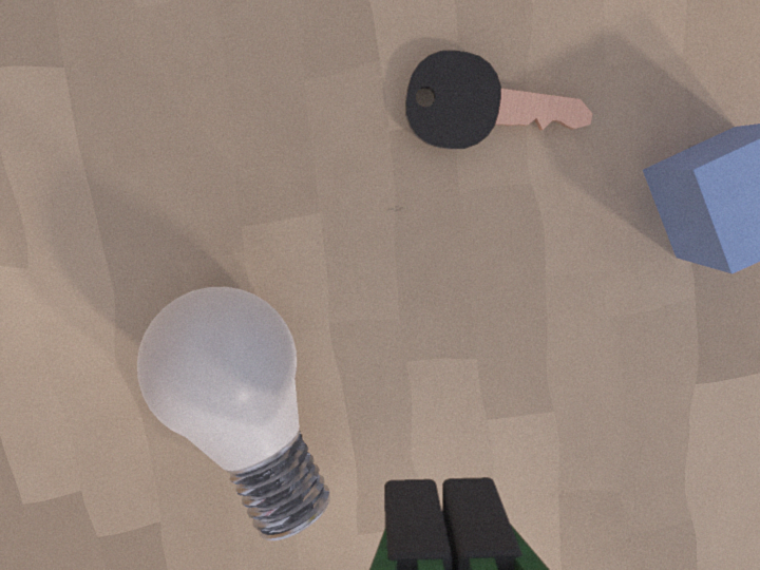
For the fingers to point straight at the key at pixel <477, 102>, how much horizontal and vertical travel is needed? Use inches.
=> Right 0.4 inches; up 2.6 inches.
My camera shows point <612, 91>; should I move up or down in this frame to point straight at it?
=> Up.
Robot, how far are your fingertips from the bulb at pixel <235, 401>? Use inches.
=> About 1.6 inches.
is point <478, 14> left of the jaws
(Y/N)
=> N.
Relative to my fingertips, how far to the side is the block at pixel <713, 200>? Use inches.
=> Right 2.0 inches.
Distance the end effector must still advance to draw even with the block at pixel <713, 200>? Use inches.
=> About 0.8 inches.
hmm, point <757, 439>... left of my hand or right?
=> Right.
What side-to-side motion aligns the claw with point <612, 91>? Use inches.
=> Right 1.5 inches.
